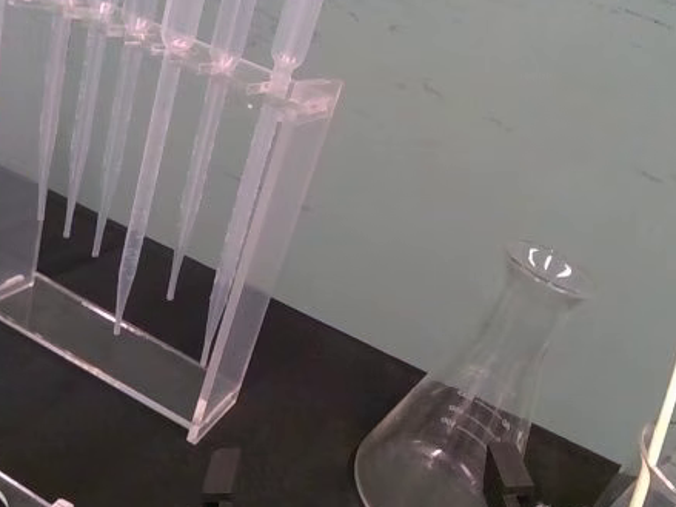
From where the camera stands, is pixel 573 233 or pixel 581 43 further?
pixel 573 233

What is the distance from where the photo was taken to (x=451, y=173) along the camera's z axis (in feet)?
2.116

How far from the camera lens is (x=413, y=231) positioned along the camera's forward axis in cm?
68.0

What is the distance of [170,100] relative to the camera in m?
0.266

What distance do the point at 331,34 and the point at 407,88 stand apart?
0.099m

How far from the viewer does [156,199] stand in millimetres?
703

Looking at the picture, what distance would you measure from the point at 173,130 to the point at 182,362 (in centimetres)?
42.2

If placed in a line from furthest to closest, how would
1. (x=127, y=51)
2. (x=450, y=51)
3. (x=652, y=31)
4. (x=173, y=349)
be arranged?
(x=450, y=51)
(x=652, y=31)
(x=173, y=349)
(x=127, y=51)

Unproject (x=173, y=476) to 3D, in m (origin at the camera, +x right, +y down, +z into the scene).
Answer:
(-0.078, 0.105, 0.283)

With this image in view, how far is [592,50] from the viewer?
56.7 centimetres

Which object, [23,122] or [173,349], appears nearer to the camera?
[23,122]

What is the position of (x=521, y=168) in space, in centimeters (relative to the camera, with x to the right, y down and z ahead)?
(18.6, -8.6, 62.1)

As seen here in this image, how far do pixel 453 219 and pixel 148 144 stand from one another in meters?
0.442

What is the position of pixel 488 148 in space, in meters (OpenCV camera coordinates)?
(0.154, -0.108, 0.625)

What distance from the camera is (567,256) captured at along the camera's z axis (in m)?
0.634

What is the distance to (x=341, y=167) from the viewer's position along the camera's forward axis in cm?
68.3

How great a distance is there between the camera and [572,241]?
24.73 inches

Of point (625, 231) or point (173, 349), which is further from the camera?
point (625, 231)

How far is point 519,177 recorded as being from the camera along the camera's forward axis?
2.049 ft

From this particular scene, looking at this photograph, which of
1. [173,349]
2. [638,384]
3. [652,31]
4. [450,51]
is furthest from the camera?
[638,384]

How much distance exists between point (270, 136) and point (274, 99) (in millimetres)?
17

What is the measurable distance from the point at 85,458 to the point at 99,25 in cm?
19.7

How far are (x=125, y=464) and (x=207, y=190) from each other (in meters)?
0.497
